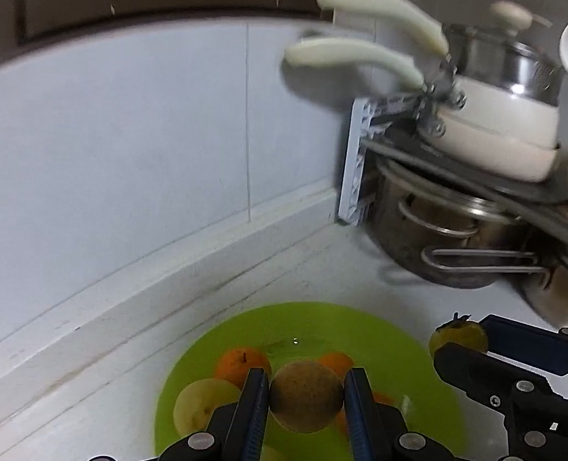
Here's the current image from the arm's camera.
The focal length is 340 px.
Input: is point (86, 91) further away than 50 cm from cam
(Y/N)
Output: N
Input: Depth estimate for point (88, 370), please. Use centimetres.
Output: 24.8 cm from the camera.
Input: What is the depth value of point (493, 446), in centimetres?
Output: Approximately 18.9 cm.
